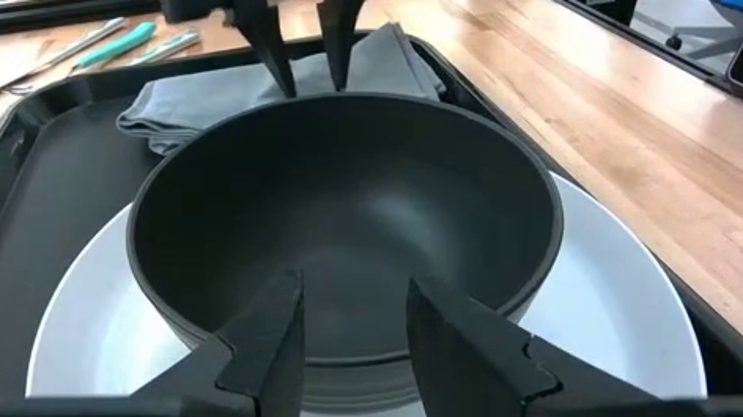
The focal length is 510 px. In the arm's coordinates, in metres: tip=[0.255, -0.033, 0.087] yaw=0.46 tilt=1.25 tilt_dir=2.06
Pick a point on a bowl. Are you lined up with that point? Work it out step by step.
Bowl: pixel (343, 222)
Going straight down, the gripper lands at: (360, 372)
Gap right in the picture ≈ 0.000 m
Gap up in the picture ≈ 0.116 m
Picture right, in the arm's axes = (cos(yaw), sin(yaw)) = (cos(0.46), sin(0.46)) = (0.896, 0.444)
Picture up, in the arm's axes = (-sin(yaw), cos(yaw)) = (-0.444, 0.896)
Move = gap right · picture right + gap up · picture up = 0.000 · (0.896, 0.444) + 0.116 · (-0.444, 0.896) = (-0.052, 0.104) m
Target = tip + move = (0.255, -0.033) + (-0.052, 0.104) = (0.203, 0.071) m
Length of the move = √((-0.052)² + 0.104²) = 0.116 m
Lined up (within 0.02 m)? 0.116 ≥ 0.02, so no
